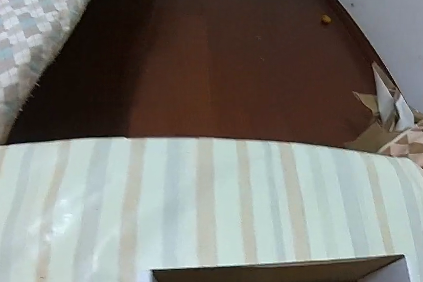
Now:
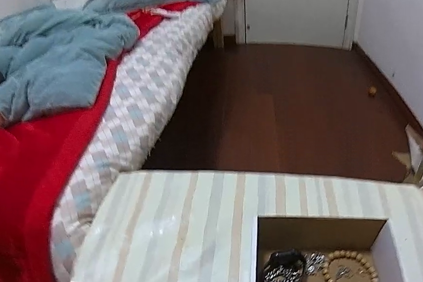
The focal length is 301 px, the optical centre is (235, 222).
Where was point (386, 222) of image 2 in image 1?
[397, 260]
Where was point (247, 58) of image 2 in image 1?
out of view
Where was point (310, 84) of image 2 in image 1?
[252, 8]
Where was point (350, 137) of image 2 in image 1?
[298, 69]
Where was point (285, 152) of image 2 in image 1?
[218, 84]
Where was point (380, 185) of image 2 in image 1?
[368, 159]
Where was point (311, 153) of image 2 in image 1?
[250, 87]
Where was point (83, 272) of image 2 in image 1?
out of view
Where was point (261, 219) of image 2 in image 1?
[160, 272]
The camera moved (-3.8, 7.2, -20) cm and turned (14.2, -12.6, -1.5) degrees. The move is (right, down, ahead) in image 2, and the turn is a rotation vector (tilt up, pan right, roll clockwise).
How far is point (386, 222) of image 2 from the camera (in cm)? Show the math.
Same point in image 1: (397, 260)
Lens distortion: too large to triangulate
Depth ≈ 34.9 cm
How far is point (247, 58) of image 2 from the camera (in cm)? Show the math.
Same point in image 1: out of view, so can't triangulate
Depth ≈ 182.1 cm
